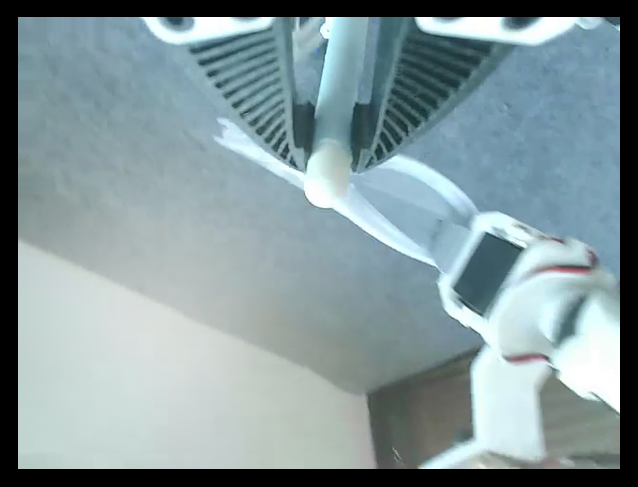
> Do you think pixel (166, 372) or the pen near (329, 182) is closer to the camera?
the pen near (329, 182)
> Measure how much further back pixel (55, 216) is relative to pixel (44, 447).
approximately 6.8 centimetres
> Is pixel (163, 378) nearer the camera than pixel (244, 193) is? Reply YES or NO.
NO
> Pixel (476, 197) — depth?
approximately 45.1 centimetres
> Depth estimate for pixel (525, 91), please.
approximately 36.3 centimetres
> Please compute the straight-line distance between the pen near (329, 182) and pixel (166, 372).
approximately 47.9 centimetres
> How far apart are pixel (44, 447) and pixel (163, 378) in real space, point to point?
approximately 14.8 centimetres
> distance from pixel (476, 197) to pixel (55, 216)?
approximately 45.1 centimetres
